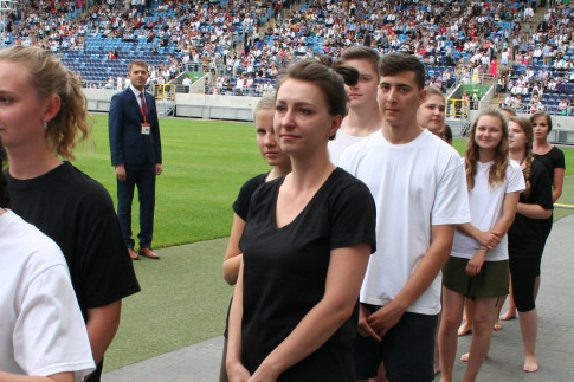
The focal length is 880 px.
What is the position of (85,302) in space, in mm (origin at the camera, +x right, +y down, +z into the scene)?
(-552, 305, 2394)

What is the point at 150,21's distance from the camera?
182 feet

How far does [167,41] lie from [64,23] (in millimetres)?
9032

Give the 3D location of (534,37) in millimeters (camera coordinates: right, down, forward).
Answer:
(12549, -7751, 46085)

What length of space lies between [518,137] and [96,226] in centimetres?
476

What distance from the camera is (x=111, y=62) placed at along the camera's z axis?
50.2m

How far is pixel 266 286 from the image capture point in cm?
275

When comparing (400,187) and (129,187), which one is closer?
(400,187)

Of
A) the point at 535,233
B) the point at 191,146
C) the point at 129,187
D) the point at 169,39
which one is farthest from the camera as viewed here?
the point at 169,39

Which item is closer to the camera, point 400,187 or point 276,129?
point 276,129

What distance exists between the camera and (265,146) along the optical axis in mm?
3425

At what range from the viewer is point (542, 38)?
45.5 metres

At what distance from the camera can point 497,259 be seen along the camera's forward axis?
5.77 meters

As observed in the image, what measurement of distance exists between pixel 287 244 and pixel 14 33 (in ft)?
195

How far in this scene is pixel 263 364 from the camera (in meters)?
2.61

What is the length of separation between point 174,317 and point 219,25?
156 ft

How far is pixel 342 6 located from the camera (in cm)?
5153

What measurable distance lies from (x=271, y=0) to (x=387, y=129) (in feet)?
167

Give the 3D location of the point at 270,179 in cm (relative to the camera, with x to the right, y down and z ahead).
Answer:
(-6, -4, 321)

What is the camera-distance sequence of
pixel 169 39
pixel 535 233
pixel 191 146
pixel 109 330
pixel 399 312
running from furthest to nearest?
pixel 169 39 → pixel 191 146 → pixel 535 233 → pixel 399 312 → pixel 109 330

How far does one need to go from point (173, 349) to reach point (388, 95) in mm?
3066

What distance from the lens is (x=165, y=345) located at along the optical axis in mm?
6332

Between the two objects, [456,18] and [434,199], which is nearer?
[434,199]
